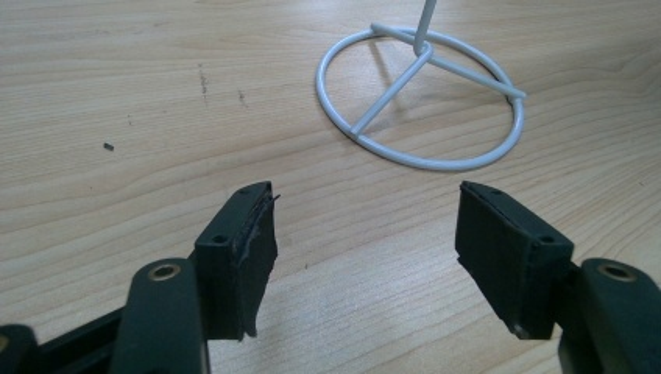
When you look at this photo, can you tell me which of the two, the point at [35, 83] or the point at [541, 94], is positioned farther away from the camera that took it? point at [541, 94]
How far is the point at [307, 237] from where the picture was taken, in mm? 158
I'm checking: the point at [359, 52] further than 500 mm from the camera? no
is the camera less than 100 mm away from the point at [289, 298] no
